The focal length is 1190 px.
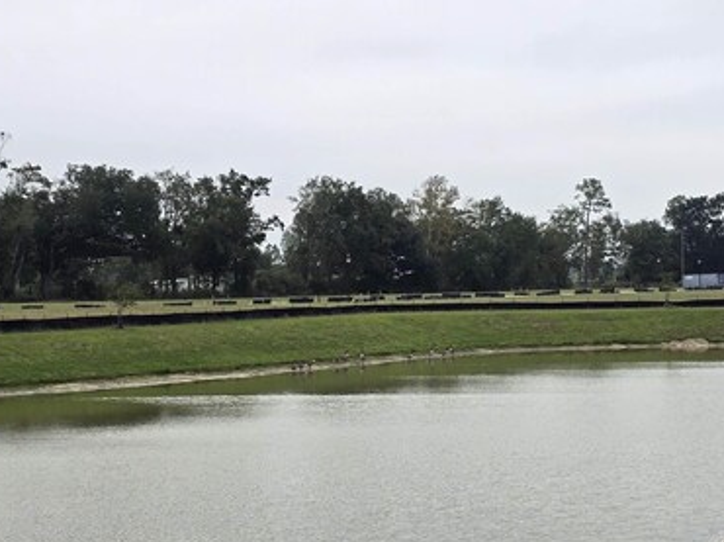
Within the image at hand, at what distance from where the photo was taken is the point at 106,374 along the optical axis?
66.3 m

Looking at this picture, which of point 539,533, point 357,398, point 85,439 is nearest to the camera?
point 539,533

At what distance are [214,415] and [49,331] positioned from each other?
26.1 m

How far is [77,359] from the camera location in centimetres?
6709

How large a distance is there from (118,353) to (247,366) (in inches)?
318

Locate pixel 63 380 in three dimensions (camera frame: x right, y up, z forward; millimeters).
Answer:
(-15637, -5750, 63786)

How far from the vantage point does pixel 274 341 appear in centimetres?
8001

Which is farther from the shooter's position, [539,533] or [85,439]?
[85,439]

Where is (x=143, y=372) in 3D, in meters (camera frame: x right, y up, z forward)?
(-12.30, -5.75, 68.32)

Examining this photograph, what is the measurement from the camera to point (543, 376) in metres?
66.2

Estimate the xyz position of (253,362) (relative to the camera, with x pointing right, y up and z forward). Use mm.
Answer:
(-6733, -5735, 74837)

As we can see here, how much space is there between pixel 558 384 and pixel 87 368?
25749 millimetres

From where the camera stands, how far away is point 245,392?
200 feet

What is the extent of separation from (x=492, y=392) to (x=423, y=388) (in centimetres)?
470

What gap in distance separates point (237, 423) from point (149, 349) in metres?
26.8

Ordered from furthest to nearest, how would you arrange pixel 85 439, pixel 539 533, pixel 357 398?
pixel 357 398
pixel 85 439
pixel 539 533

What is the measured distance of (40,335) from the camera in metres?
70.3

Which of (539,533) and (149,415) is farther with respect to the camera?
(149,415)

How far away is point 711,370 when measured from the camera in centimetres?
6663

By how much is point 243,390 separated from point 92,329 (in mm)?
16967

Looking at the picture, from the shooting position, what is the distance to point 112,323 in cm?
7848

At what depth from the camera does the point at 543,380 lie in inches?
2494
